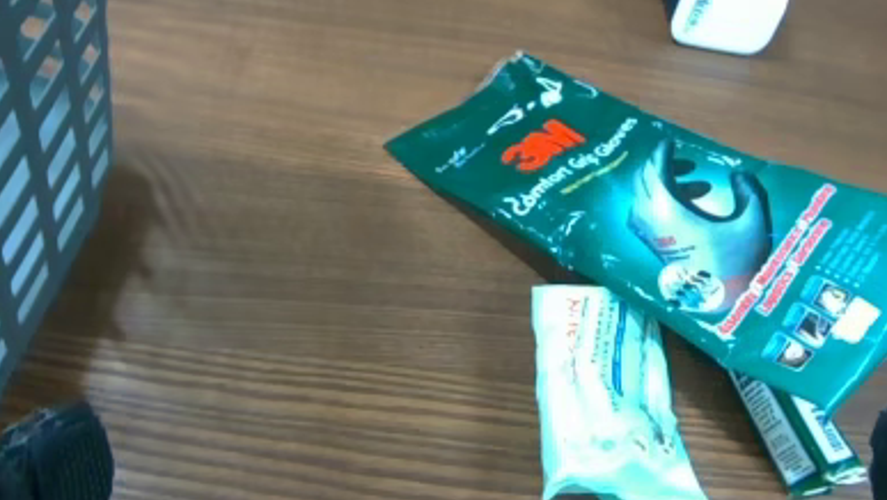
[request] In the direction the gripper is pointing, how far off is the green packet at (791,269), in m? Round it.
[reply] The green packet at (791,269): 0.24 meters.
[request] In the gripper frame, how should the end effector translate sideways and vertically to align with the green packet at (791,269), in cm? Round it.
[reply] You'd move 14 centimeters right and 13 centimeters down.
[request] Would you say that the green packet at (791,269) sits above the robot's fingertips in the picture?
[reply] Yes.
